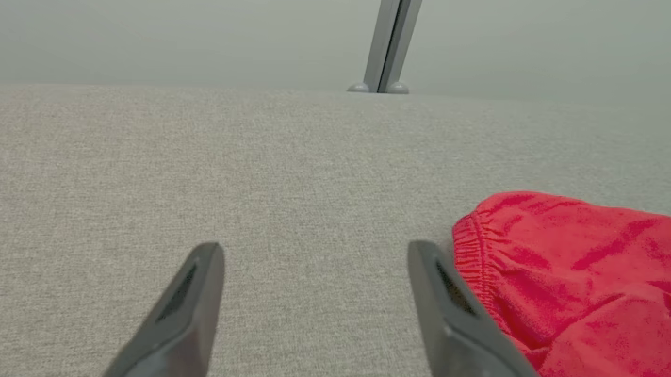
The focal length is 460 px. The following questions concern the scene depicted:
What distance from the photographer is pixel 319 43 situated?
0.71 m

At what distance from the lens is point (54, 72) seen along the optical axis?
641mm

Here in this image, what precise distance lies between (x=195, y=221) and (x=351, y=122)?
0.18 metres

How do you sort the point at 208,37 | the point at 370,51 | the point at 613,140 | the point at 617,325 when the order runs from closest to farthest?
1. the point at 617,325
2. the point at 613,140
3. the point at 208,37
4. the point at 370,51

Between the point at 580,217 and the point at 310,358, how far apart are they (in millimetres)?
206

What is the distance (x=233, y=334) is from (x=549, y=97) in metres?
0.83

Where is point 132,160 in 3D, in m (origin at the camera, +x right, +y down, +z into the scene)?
(-0.140, -0.019, 0.315)

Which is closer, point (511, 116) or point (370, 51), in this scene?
point (511, 116)

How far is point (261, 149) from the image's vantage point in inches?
13.75

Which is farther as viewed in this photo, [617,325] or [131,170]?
[131,170]

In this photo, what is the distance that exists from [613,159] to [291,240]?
1.081ft

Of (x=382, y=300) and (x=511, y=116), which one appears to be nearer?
(x=382, y=300)

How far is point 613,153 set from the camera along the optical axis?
44.4 centimetres

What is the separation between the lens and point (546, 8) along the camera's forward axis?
30.06 inches

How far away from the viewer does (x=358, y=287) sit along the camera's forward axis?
257 millimetres

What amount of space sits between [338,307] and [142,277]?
0.11 metres

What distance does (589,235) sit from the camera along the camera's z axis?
0.983 feet

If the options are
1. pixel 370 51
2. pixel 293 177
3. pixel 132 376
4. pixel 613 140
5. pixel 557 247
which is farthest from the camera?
pixel 370 51

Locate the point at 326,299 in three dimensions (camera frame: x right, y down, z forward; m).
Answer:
(-0.005, 0.061, 0.247)

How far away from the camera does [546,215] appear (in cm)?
30.0

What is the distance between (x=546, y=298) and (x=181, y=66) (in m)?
0.61

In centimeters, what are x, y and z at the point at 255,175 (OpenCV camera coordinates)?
(-5.5, -0.8, 32.0)

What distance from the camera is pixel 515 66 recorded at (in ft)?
2.70
